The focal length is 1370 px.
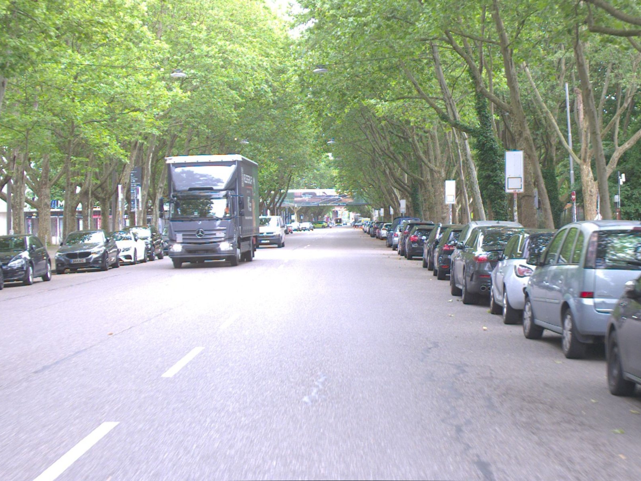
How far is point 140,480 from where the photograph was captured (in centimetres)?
804

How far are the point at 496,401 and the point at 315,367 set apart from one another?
2.79 metres

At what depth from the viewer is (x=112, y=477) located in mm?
8026

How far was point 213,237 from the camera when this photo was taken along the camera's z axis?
46.9m

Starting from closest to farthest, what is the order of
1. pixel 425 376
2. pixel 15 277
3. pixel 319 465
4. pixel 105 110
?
pixel 319 465 → pixel 425 376 → pixel 15 277 → pixel 105 110

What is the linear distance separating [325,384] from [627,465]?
14.0 feet

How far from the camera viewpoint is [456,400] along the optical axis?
11.8 meters

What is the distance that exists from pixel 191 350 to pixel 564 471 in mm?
8175

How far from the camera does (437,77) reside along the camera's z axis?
62.5m

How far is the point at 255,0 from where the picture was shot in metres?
72.8

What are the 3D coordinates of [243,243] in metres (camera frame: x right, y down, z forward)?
(-2.63, 0.09, 46.88)

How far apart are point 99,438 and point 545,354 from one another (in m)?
7.87

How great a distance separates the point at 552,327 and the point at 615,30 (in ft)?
27.8

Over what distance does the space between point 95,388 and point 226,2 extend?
212ft

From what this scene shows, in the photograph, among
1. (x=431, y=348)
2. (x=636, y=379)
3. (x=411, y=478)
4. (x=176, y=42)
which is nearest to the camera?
(x=411, y=478)

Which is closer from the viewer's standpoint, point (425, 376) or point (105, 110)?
point (425, 376)

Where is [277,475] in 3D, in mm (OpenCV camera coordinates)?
(-259, 1390, 8163)

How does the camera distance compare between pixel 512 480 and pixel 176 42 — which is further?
pixel 176 42

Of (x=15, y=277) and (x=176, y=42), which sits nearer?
(x=15, y=277)

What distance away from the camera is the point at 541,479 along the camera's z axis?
8.23m

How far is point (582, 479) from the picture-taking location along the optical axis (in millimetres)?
8274

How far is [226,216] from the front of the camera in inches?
1845

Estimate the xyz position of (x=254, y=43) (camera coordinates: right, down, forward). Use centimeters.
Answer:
(-368, -1091, 7671)
